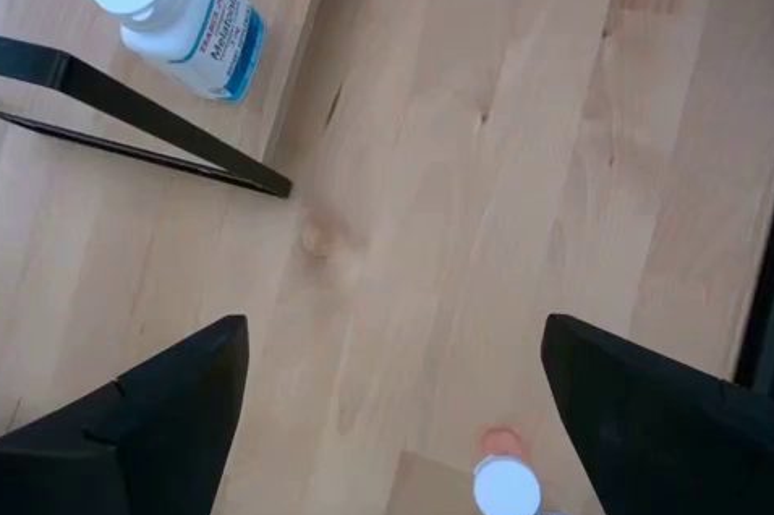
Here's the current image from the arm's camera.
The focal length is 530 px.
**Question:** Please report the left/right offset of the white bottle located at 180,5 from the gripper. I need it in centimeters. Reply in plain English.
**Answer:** Probably 7.8 centimetres left.

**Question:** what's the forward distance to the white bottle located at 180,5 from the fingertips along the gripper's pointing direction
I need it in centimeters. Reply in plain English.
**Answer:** Roughly 13.9 centimetres ahead of the tips.

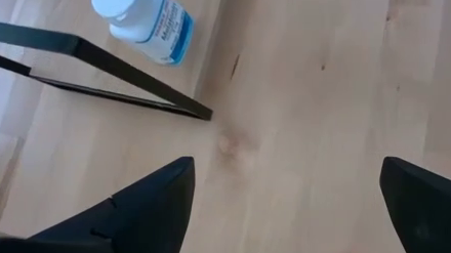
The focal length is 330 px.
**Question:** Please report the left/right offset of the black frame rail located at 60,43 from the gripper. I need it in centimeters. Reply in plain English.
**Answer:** Probably 11.0 centimetres left.

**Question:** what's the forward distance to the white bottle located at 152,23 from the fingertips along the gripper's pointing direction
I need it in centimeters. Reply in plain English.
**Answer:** Roughly 16.5 centimetres ahead of the tips.

